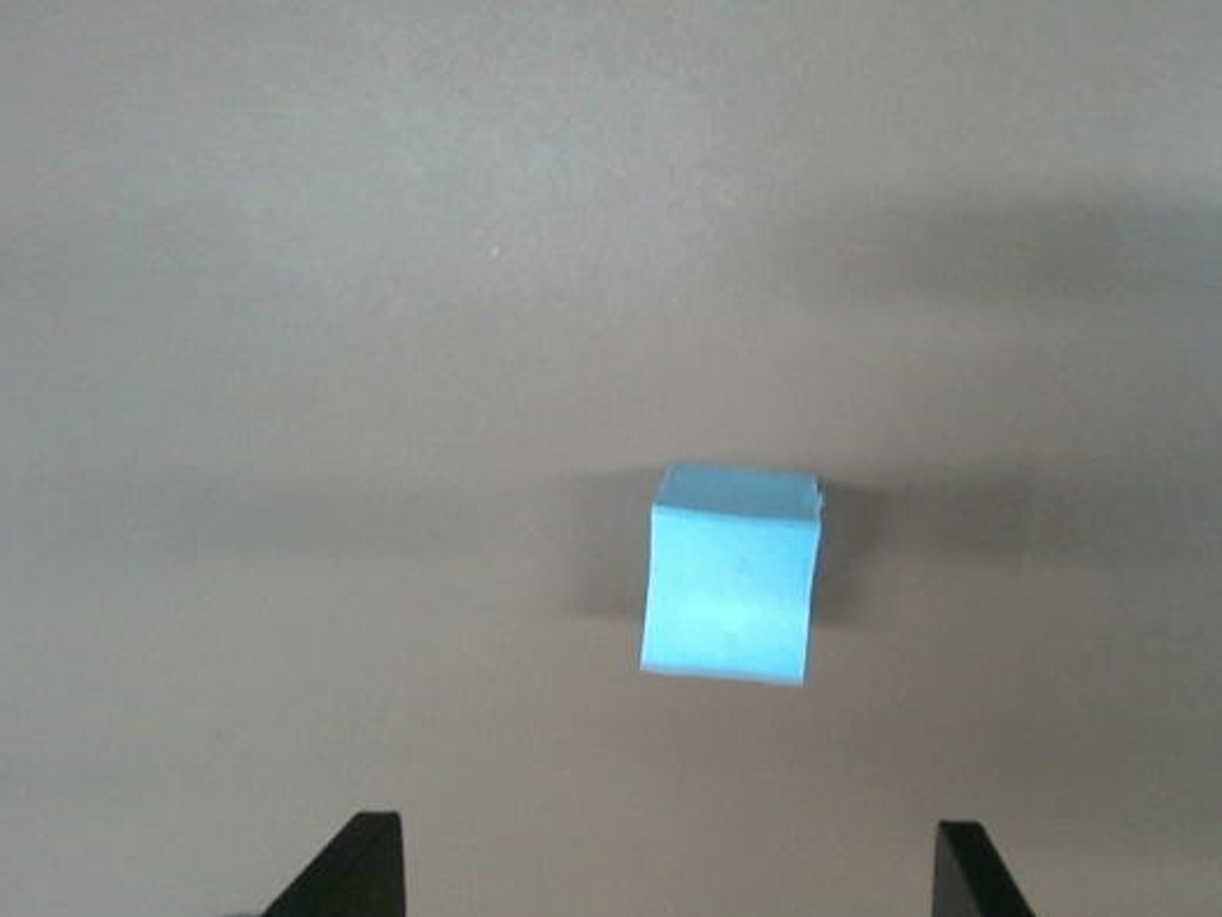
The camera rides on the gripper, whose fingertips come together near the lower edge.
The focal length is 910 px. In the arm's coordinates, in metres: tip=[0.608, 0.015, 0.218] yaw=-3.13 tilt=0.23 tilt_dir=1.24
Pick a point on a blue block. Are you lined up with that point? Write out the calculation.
Blue block: pixel (732, 583)
Spot straight below the gripper: (731, 575)
Gap right in the picture ~ 0.001 m
Gap up in the picture ~ -0.003 m
Picture right, in the arm's axes = (cos(yaw), sin(yaw)) = (cos(-3.13), sin(-3.13)) = (-1.000, -0.012)
Picture up, in the arm's axes = (-sin(yaw), cos(yaw)) = (0.012, -1.000)
Move = gap right * picture right + gap up * picture up = 0.001 * (-1.000, -0.012) + (-0.003) * (0.012, -1.000) = (-0.001, 0.003) m
New position = tip + move = (0.608, 0.015) + (-0.001, 0.003) = (0.607, 0.018) m
Length of the move = sqrt((-0.001)**2 + 0.003**2) = 0.003 m
Lined up (within 0.02 m)? 0.003 < 0.02, so yes
